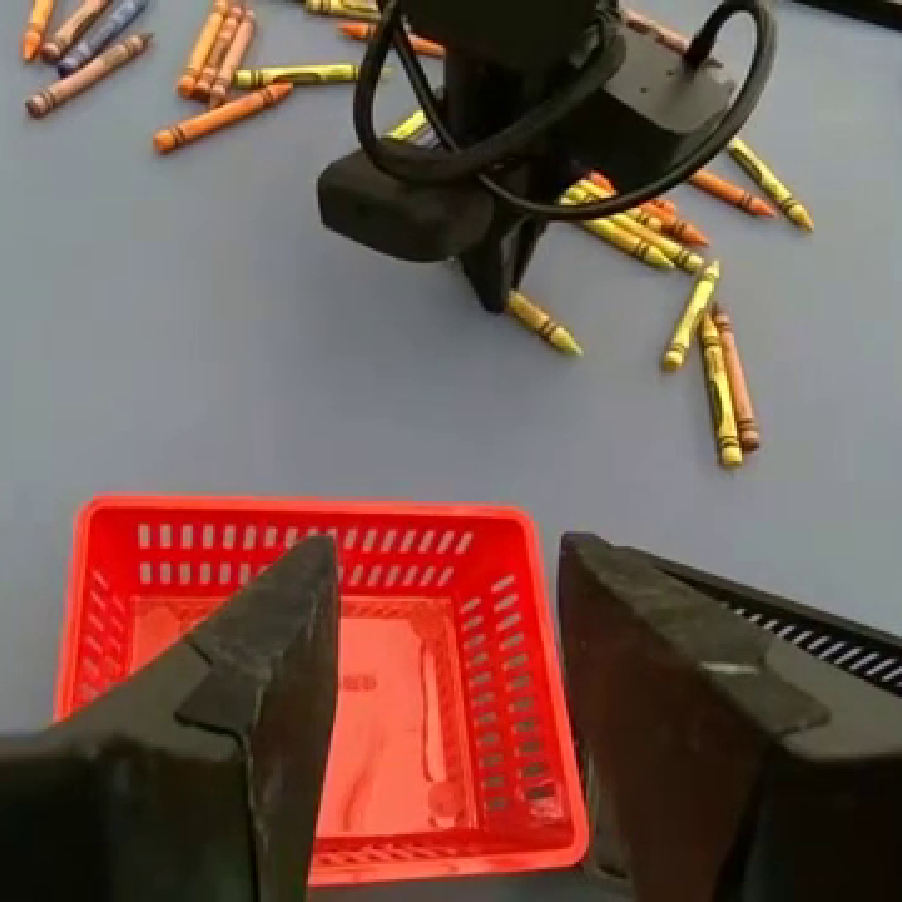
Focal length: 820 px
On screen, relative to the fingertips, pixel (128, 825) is lower.
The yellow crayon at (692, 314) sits 365 mm from the gripper's fingertips.
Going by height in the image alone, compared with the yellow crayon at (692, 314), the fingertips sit lower.
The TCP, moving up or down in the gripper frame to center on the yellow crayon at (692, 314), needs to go 29 mm down.
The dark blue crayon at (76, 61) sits 423 mm from the gripper's fingertips.
